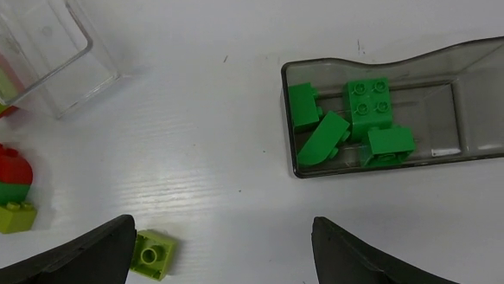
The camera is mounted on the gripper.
**Question:** Would the yellow-green lego at (152, 254) be cut away before the middle if you cropped the photo bit by bit from its right side?
**Answer:** no

**Question:** To blur out the yellow-green lego at (152, 254) for privacy, which half of the image should I blur, left or right?
**Answer:** left

